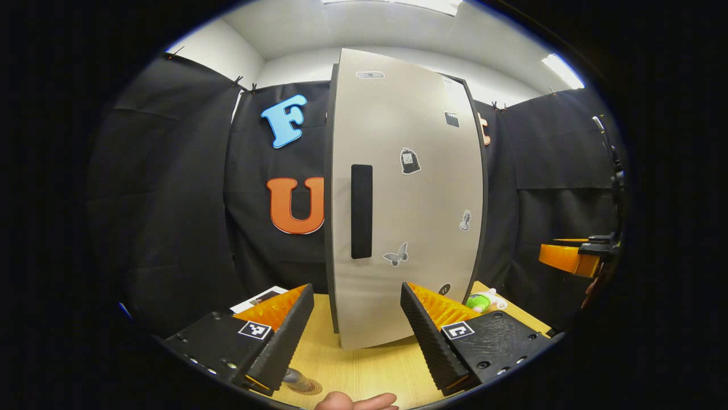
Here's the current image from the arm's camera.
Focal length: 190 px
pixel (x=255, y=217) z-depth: 80 centimeters
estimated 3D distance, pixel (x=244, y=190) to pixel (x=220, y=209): 17 centimeters
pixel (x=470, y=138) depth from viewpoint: 34 centimeters
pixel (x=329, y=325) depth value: 56 centimeters
